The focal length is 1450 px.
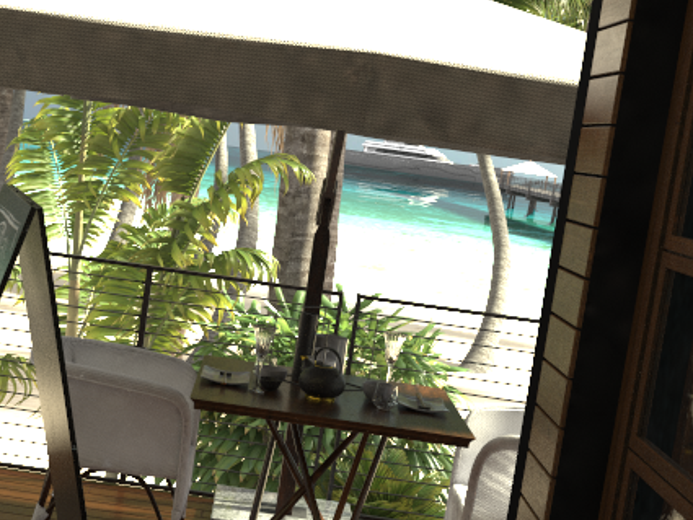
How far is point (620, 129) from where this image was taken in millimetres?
3356

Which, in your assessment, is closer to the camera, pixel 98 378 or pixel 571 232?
pixel 571 232

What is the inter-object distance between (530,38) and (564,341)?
4.00 feet

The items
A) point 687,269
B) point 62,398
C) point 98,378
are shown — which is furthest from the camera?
point 98,378

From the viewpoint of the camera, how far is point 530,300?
46.0m

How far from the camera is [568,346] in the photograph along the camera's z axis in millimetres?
3442

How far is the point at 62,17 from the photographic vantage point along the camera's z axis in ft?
12.7

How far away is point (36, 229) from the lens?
330 centimetres

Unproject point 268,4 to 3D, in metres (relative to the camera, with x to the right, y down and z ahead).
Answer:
(-0.23, -0.76, 4.31)

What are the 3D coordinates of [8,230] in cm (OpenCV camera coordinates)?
(-81, -7, 343)

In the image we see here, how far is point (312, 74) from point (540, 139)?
0.64 meters

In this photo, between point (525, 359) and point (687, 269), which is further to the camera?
point (525, 359)

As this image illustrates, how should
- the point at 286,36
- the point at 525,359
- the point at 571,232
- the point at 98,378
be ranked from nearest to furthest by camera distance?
the point at 571,232, the point at 286,36, the point at 98,378, the point at 525,359

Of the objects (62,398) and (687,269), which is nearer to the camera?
(687,269)

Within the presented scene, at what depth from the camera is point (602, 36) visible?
11.7 ft

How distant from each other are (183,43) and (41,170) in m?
9.08

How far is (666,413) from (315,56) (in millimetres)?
1406

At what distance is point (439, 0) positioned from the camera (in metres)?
4.67

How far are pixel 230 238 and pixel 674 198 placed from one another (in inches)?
2001

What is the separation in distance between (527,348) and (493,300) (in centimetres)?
421

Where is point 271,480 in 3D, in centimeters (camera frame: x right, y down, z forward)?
(-56, 164, 1074)

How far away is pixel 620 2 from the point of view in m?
3.44

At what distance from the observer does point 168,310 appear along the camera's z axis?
1075 cm
